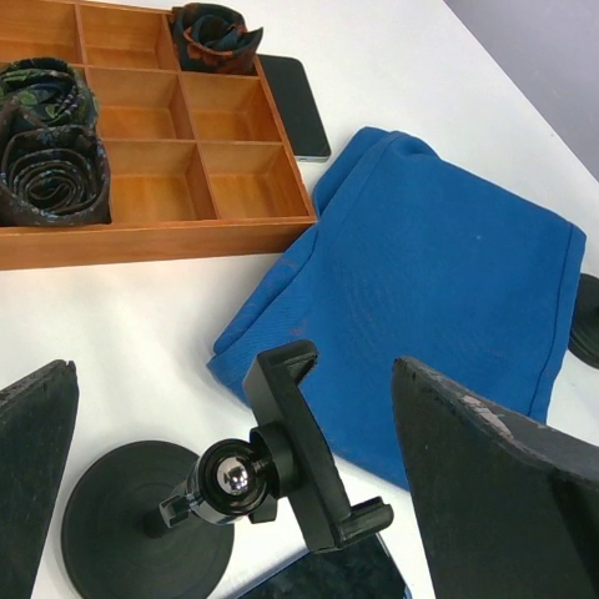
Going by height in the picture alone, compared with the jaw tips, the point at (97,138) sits higher.
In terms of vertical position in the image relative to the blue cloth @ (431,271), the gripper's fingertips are further down.
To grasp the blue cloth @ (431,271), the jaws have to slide right.
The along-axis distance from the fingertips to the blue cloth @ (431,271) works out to 25.2 centimeters.
